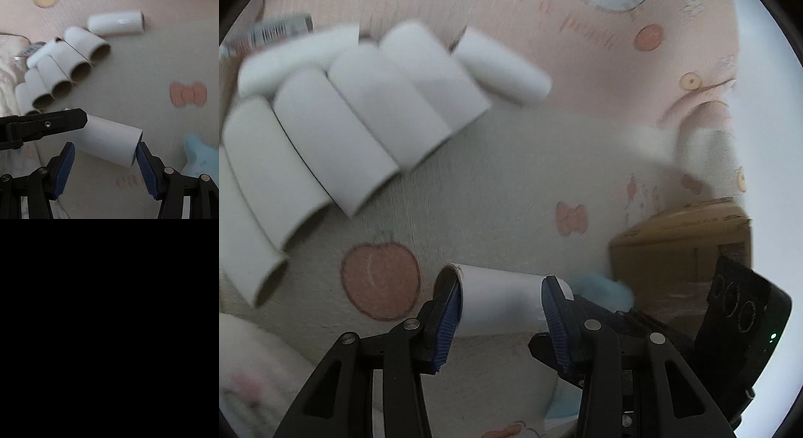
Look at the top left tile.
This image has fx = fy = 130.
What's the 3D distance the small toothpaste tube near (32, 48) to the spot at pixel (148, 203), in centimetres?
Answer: 38.4 cm
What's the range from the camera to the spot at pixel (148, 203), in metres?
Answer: 0.136 m
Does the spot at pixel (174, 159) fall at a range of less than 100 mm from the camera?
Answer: no
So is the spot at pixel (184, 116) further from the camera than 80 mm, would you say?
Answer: yes
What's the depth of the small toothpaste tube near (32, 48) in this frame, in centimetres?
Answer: 25.9 cm
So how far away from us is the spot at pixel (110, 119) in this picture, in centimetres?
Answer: 19.7 cm
